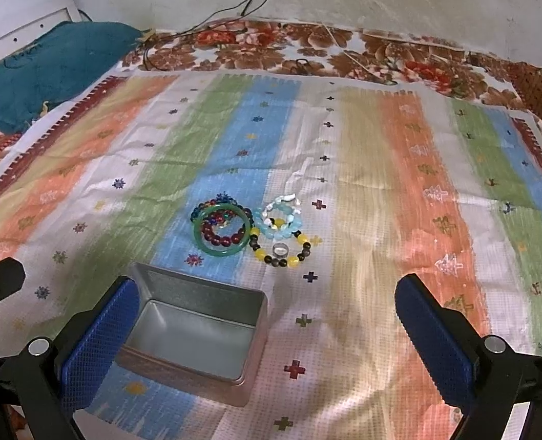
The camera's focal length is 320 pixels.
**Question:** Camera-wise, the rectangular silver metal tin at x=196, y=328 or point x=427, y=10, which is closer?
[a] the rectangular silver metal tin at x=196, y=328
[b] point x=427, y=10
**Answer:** a

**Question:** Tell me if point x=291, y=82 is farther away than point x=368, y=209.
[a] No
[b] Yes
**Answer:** b

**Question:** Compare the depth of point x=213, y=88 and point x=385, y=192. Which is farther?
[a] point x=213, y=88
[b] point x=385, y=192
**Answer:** a

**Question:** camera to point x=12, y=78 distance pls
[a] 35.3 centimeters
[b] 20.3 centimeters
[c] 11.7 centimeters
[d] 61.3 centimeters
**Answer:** d

